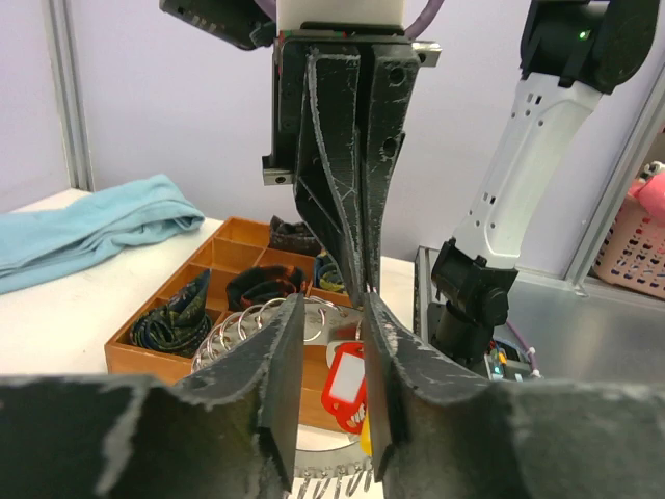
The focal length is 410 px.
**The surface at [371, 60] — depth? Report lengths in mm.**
Roughly 177mm.

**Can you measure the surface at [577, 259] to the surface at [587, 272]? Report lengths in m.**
I get 0.035m.

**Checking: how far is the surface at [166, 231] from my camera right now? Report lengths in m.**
Depth: 0.679m.

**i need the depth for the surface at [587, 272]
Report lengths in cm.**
That's 75.5cm.

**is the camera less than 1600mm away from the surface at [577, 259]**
Yes

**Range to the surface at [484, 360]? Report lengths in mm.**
516mm.

